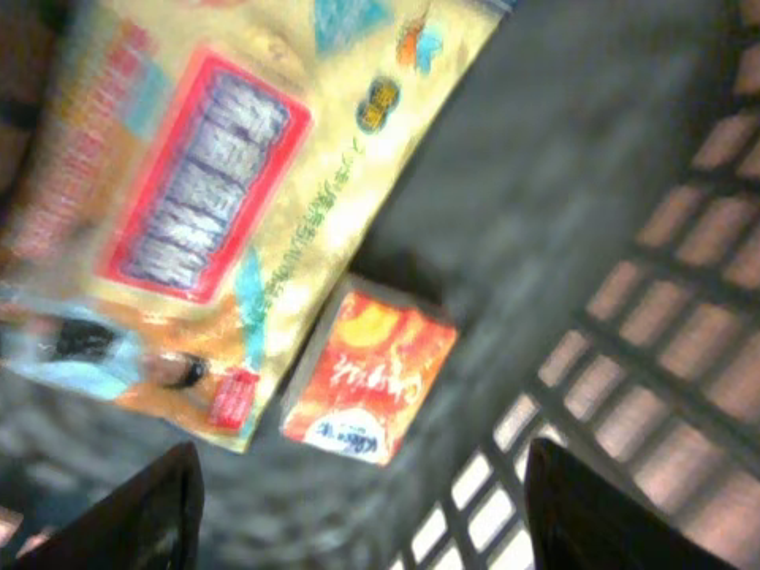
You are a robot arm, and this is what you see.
what sideways move puts the gripper in line with the packet located at column 241, row 111, in centimeters?
Answer:
4.4 to the left
In the end effector's frame, what's the up/down move from the current aim to the packet located at column 241, row 111, in centimeters?
Answer:
4.8 up
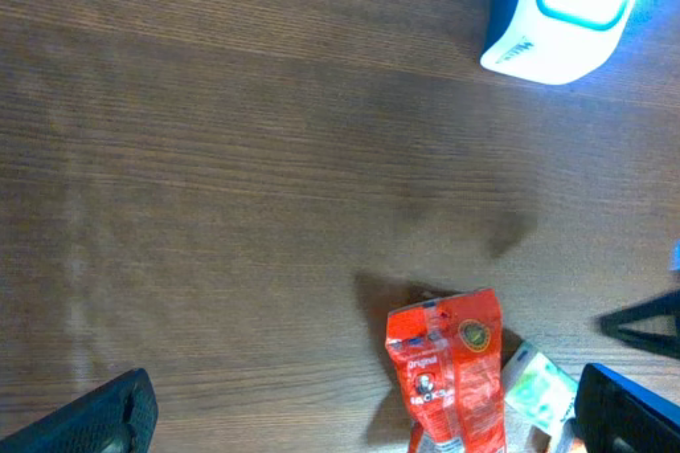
what sideways move puts the gripper in line with the packet located at column 442, row 331, in centimeters?
Answer:
5.8 to the right
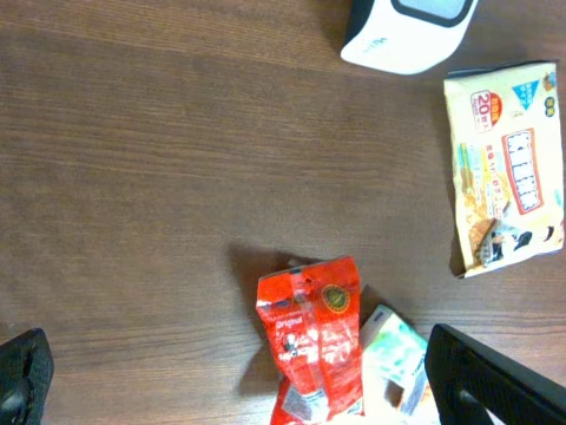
what sideways move puts the gripper in line with the packet located at column 504, row 108, in centimeters?
Answer:
26.9 to the right
